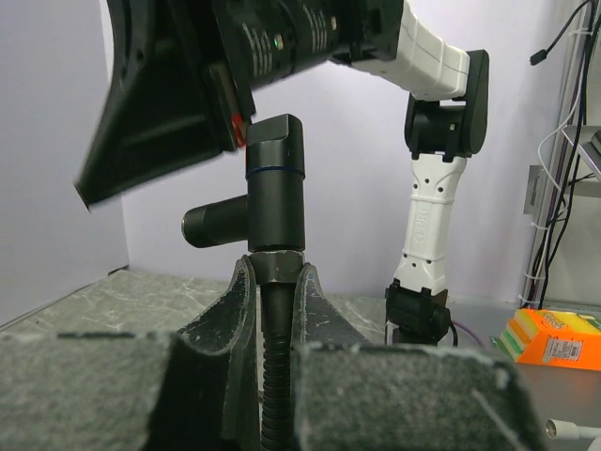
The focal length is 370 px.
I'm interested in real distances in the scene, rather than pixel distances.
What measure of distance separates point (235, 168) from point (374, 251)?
38.5cm

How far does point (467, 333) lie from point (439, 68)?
499 mm

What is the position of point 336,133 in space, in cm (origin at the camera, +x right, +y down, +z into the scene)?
(8.3, -20.8, 81.3)

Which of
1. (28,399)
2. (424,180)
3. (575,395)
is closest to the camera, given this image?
(28,399)

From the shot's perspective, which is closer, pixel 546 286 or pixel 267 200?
pixel 267 200

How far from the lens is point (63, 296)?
83.7 cm

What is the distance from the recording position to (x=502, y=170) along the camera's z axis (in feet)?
2.51

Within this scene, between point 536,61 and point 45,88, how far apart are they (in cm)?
93.8

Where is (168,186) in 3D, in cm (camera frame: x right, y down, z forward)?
(-33.6, -10.6, 94.3)

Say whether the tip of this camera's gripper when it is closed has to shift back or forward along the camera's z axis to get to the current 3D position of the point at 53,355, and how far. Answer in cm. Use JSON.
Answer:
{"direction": "back", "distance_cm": 11.6}

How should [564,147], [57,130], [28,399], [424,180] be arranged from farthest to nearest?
[57,130] → [564,147] → [424,180] → [28,399]

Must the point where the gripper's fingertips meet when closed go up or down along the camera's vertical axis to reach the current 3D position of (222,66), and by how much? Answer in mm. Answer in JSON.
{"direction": "up", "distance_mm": 104}

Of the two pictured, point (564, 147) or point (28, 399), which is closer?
point (28, 399)

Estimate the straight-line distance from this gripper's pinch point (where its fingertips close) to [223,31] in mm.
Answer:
131

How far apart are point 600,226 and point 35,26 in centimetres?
125.3

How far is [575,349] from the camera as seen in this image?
0.58 metres

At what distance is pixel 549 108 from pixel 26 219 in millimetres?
1077

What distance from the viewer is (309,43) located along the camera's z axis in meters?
0.25

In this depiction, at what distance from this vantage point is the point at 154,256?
1.01m

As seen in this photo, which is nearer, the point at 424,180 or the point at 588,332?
the point at 424,180

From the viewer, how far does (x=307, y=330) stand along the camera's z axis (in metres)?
0.08

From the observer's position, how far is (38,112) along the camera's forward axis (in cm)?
74.2

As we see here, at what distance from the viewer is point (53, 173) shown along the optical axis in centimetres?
79.0

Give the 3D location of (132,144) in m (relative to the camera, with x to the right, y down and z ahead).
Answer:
(-0.090, -0.045, 0.199)

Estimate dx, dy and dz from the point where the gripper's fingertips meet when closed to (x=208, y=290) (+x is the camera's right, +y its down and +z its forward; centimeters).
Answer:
(-20.9, 13.2, 72.4)

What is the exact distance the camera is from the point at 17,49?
691mm

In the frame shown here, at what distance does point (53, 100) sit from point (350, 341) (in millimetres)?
925
